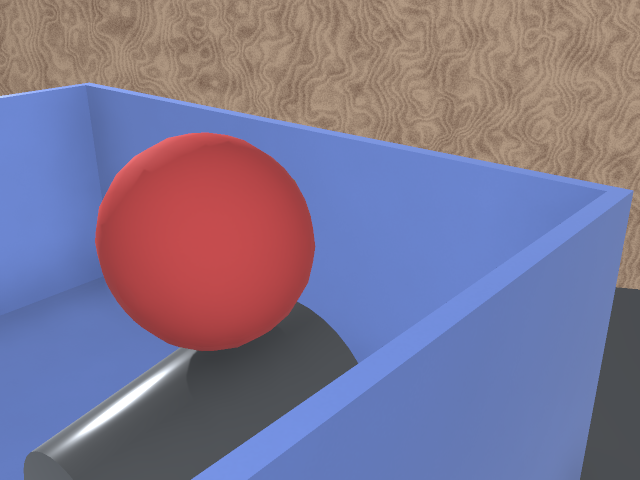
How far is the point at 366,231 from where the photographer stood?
0.876ft

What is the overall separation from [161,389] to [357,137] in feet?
0.405

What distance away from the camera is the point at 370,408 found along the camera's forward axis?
11.1 centimetres

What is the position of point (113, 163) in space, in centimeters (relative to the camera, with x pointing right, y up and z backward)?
(-11.8, 4.4, -37.9)

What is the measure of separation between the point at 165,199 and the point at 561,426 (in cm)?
13.7

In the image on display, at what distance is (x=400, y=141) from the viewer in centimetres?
70.5

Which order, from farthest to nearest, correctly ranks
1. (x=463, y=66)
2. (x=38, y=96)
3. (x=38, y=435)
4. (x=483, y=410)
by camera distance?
(x=463, y=66) → (x=38, y=96) → (x=38, y=435) → (x=483, y=410)

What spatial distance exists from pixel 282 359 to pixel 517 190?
0.094 meters

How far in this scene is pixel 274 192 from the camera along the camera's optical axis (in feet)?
0.593

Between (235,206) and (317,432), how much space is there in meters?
0.084

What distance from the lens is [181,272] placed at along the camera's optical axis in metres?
0.170

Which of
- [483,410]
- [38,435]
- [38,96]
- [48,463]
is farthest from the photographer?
[38,96]

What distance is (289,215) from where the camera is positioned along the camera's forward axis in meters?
0.182

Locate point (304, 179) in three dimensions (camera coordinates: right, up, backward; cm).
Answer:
(-0.7, 2.6, -28.2)

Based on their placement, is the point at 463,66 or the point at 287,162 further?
the point at 463,66

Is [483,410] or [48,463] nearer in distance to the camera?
[483,410]

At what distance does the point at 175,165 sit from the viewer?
0.576 feet

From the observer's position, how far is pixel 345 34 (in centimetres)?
67.6

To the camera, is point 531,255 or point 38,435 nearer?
point 531,255

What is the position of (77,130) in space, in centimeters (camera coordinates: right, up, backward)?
(-13.7, 6.2, -37.7)

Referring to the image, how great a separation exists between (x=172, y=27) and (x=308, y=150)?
50.5 centimetres

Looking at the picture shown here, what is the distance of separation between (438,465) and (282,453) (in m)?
0.056

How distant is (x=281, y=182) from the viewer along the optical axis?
18.5 cm
